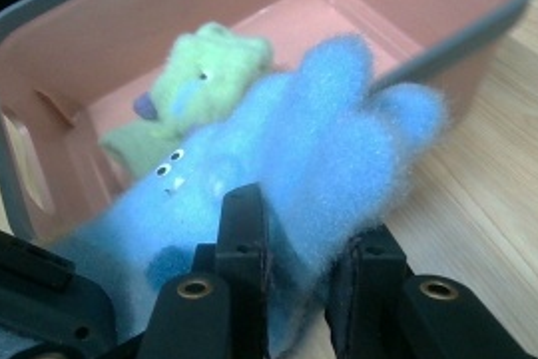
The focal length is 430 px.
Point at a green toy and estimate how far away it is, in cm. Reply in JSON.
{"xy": [218, 60], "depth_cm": 25.6}
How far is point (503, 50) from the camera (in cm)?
28.6
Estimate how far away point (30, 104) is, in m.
0.286
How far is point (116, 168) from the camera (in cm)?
29.5
